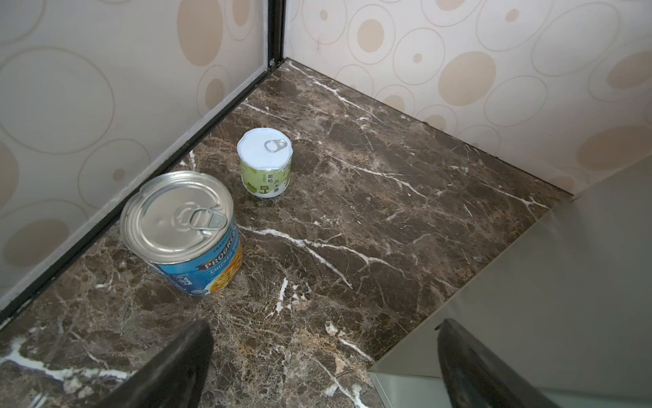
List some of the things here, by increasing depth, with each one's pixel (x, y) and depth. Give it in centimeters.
1. blue soup can: [182, 223]; 19.7 cm
2. small green can: [265, 154]; 31.4 cm

